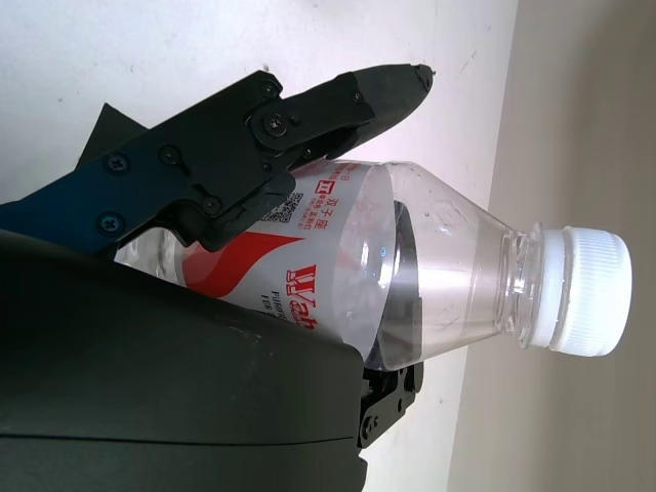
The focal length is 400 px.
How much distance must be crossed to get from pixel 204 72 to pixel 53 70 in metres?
0.068

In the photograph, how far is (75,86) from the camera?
0.147 m

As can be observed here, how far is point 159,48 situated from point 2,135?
0.239ft

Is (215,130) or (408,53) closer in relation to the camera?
(215,130)

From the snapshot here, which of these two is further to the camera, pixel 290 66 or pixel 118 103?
pixel 290 66

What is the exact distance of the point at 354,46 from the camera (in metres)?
0.306

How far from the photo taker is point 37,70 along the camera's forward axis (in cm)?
13.7

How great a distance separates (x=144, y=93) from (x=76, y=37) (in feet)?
0.096

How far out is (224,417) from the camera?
65 millimetres

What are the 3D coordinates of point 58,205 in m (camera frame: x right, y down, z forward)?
(-0.044, -0.007, 0.063)

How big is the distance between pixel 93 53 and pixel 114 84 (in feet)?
0.039

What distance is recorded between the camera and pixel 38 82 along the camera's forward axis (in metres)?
0.138

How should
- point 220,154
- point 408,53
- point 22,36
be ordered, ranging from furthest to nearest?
point 408,53 > point 22,36 > point 220,154

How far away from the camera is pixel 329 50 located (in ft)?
0.917

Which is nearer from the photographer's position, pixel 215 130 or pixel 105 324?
pixel 105 324

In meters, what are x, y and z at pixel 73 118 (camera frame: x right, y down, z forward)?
(-0.098, -0.048, 0.148)

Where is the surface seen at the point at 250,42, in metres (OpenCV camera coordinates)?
(-0.047, -0.111, 0.217)

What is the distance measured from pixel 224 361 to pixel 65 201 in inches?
1.42

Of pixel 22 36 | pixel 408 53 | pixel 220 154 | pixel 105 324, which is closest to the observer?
pixel 105 324

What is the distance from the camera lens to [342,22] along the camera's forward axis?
29.1cm

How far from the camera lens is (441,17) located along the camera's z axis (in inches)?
18.00

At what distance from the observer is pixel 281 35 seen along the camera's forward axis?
23.7cm

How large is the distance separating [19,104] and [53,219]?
10.4 cm
